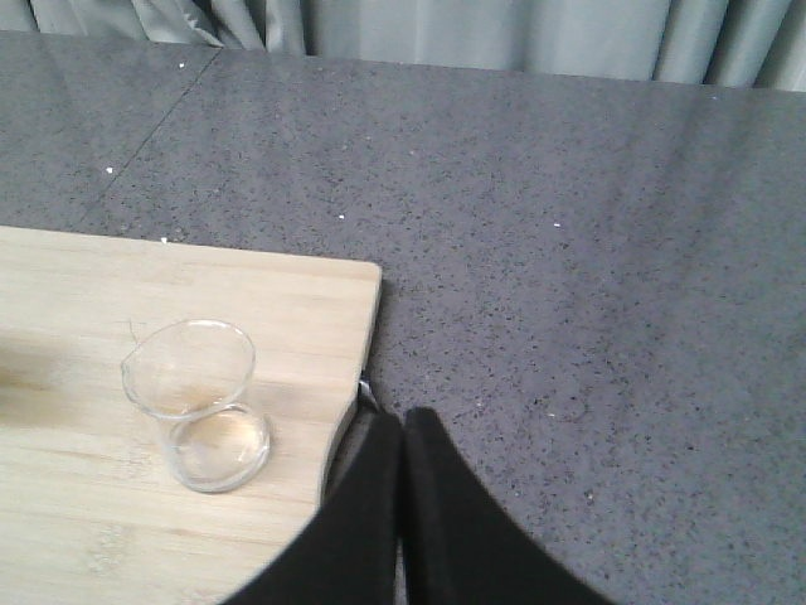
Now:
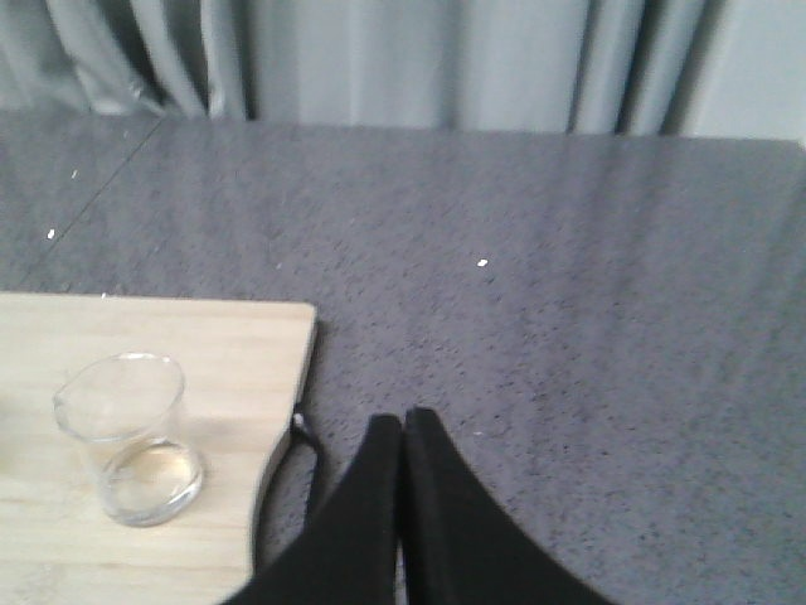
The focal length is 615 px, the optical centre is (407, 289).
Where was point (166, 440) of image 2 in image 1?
[234, 405]
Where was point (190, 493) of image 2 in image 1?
[258, 461]
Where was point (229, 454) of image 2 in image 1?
[296, 422]
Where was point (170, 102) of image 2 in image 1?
[227, 33]
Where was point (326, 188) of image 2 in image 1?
[390, 133]
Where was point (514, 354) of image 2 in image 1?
[592, 330]
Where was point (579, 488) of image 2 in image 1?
[663, 483]
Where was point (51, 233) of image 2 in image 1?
[109, 170]
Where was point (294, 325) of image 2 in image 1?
[358, 286]
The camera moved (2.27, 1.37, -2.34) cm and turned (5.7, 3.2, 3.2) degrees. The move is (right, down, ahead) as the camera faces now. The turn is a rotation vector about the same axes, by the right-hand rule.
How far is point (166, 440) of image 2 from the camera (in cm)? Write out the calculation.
Same point in image 1: (234, 405)
Lens distortion: small
Corrected for the turn = (234, 405) rotated by (-5.7, -3.2, -3.2) degrees = (200, 483)
Parallax in y = 483 - 440 = 43 px
Pixels from centre = 483 - 289 = 194 px
Depth = (focal length * move down - pixels from centre * move ahead) / parallax = (615 * 1.37 - 194 * (-2.34)) / 43 = (842.55 - (-453.96)) / 43 = 1296.51 / 43 = 30.2 cm
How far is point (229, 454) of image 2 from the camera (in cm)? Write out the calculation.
Same point in image 1: (296, 422)
Lens distortion: small
Corrected for the turn = (296, 422) rotated by (-5.7, -3.2, -3.2) degrees = (266, 497)
Parallax in y = 497 - 454 = 43 px
Pixels from centre = 497 - 289 = 208 px
Depth = (focal length * move down - pixels from centre * move ahead) / parallax = (615 * 1.37 - 208 * (-2.34)) / 43 = (842.55 - (-486.72)) / 43 = 1329.27 / 43 = 30.9 cm
